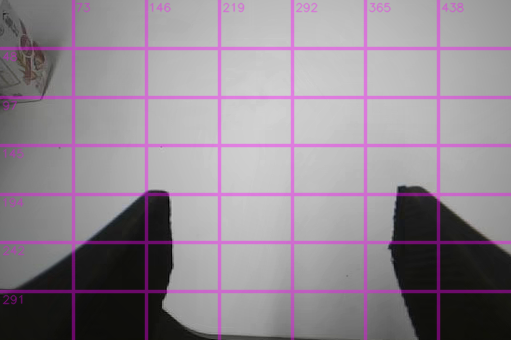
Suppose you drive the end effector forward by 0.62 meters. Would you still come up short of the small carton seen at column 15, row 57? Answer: No
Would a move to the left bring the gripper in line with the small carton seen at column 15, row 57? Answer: Yes
